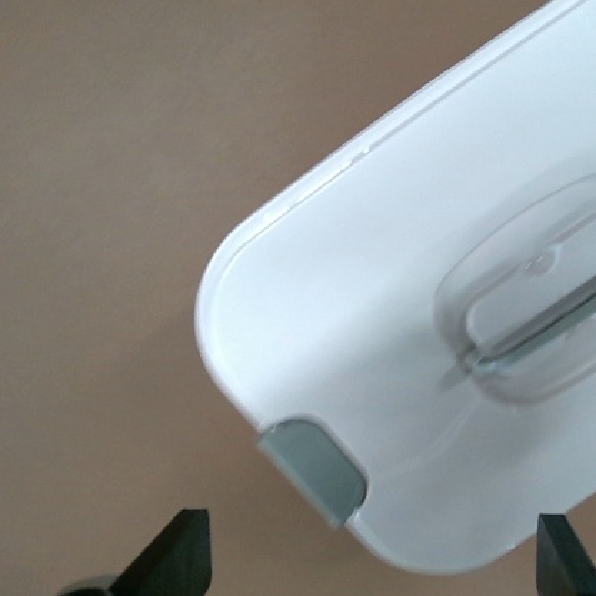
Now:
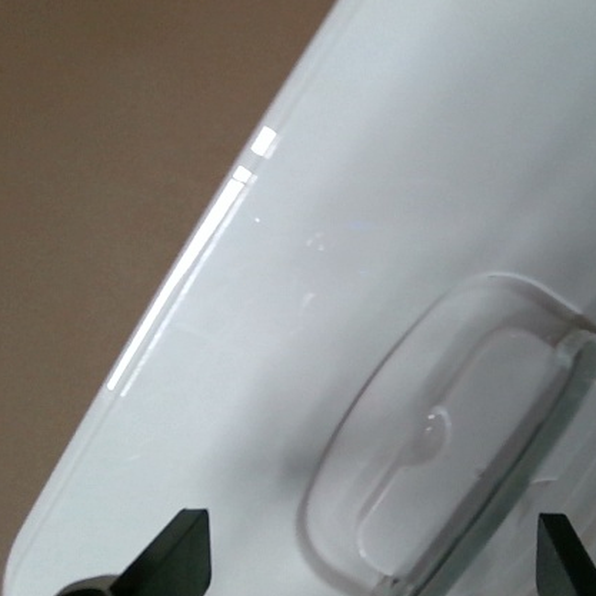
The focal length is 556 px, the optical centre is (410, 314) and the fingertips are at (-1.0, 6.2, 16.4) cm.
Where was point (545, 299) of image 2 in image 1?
out of view
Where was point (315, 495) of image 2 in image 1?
[453, 274]
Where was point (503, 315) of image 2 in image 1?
out of view
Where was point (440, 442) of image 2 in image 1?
[547, 267]
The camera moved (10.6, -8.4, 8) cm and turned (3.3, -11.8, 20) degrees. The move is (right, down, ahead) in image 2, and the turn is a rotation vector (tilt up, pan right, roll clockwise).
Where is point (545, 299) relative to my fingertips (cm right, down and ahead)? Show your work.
In image 1: out of view, so can't triangulate
Depth ≈ 18.3 cm
Right of the camera = (x - centre x) * depth / focal length = (545 - 410) * 18.3 / 556 = 4.4 cm
Down from the camera = (y - centre y) * depth / focal length = (299 - 314) * 18.3 / 556 = -0.5 cm
Offset = (right, down, depth) - fingertips = (4.4, -0.5, 18.3) - (-1.0, 6.2, 16.4) = (5.4, -6.7, 1.9) cm
Between the fingers? no
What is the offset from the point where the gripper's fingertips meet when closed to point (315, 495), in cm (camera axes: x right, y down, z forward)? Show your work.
In image 1: (453, 274)
Lens distortion: small
With the camera's turn undone = (453, 274) rotated by (-3.3, 11.8, -20) degrees = (558, 272)
Shift in x = 558 - 315 = 243 px
Pixels from centre = 558 - 410 = 148 px
Depth = (focal length * move right - pixels from centre * move ahead) / shift = (556 * 10.6 - 148 * 8) / 243 = (5893.6 - 1184) / 243 = 4709.6 / 243 = 19.4 cm
Right of the camera = (x - centre x) * depth / focal length = (315 - 410) * 19.4 / 556 = -3.3 cm
Down from the camera = (y - centre y) * depth / focal length = (495 - 314) * 19.4 / 556 = 6.3 cm
Offset = (right, down, depth) - fingertips = (-3.3, 6.3, 19.4) - (-1.0, 6.2, 16.4) = (-2.3, 0.1, 3.0) cm
Between the fingers? no
